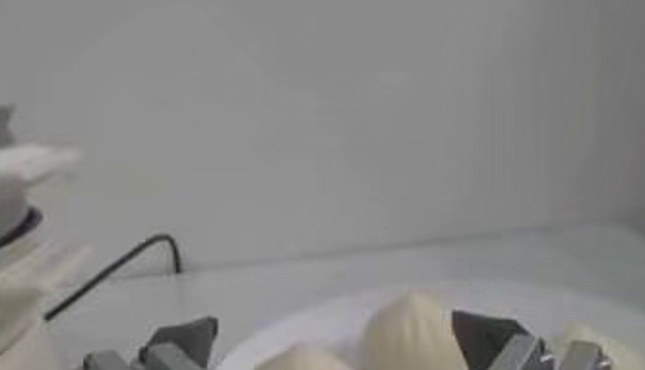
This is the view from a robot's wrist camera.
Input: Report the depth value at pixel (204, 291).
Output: 66.6 cm
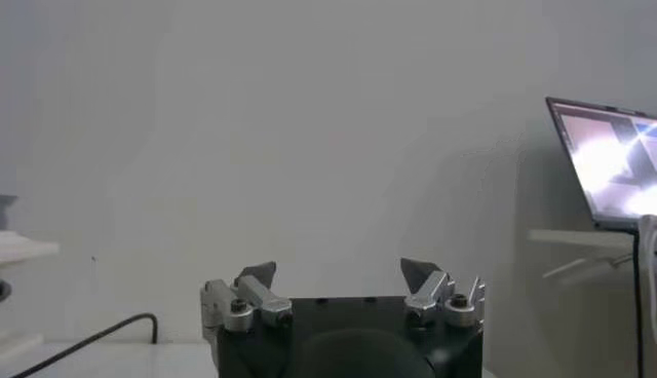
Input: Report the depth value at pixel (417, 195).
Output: 63.1 cm
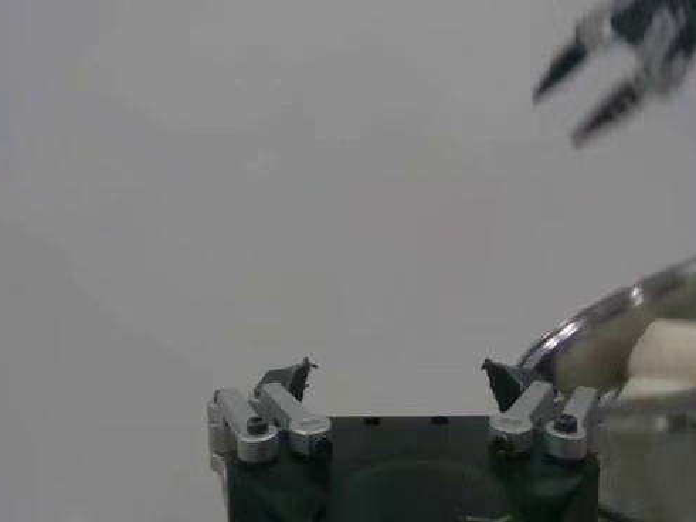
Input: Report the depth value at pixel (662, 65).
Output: 33.0 cm
